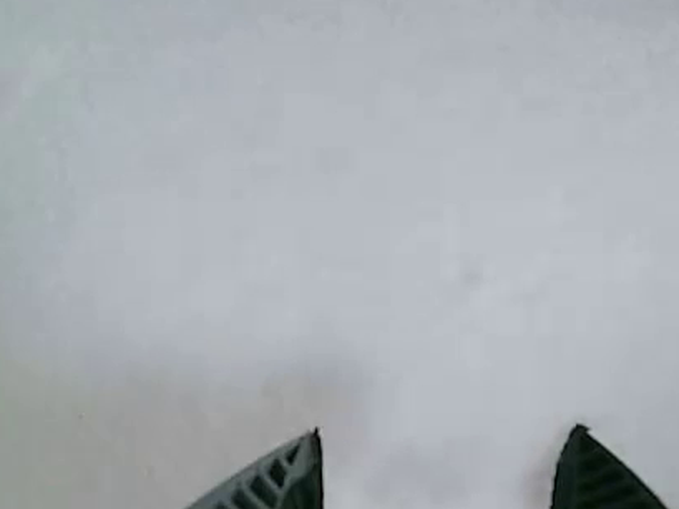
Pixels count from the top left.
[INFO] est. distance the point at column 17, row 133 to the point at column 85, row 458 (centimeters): 11
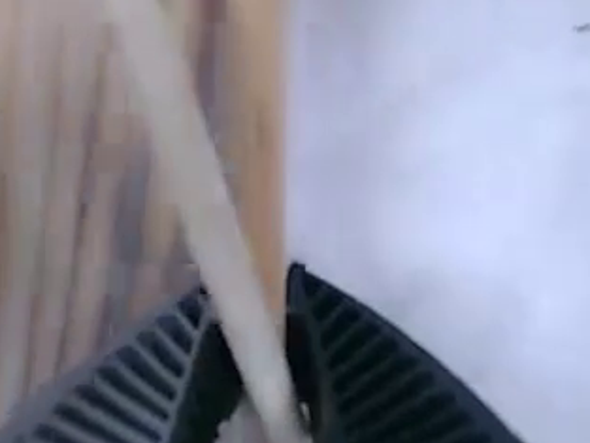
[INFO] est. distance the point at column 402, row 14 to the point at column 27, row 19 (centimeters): 6
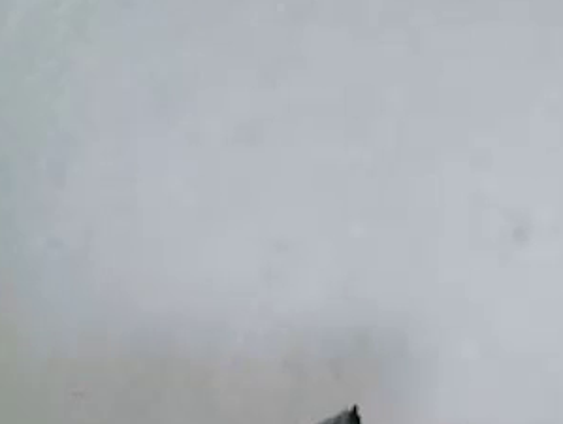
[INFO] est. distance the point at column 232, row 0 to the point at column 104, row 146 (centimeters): 6
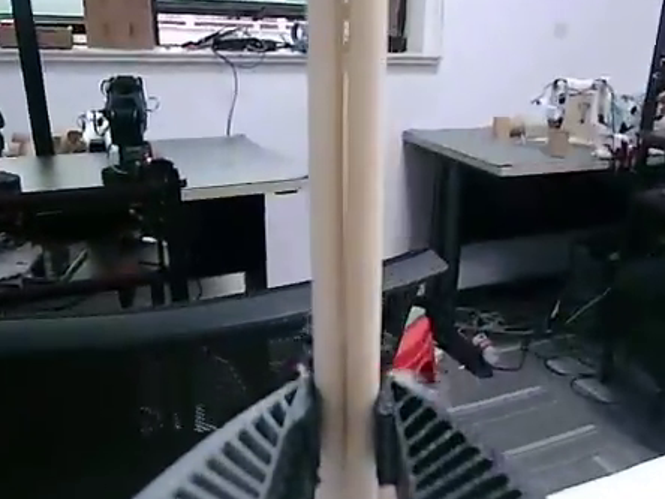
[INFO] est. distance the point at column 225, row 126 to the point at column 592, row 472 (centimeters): 138
